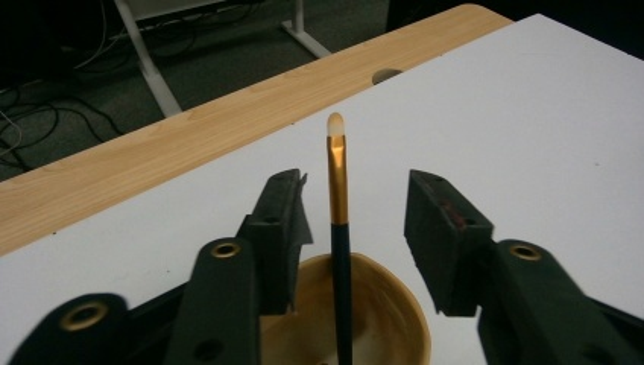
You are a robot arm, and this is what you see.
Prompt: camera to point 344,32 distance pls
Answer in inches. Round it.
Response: 67 in

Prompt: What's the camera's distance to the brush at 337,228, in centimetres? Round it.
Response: 12 cm

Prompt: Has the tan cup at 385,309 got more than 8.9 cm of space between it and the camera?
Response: yes

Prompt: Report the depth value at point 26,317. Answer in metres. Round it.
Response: 0.20 m

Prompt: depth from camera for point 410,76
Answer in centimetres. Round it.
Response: 35 cm

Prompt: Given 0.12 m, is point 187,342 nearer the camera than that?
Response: yes

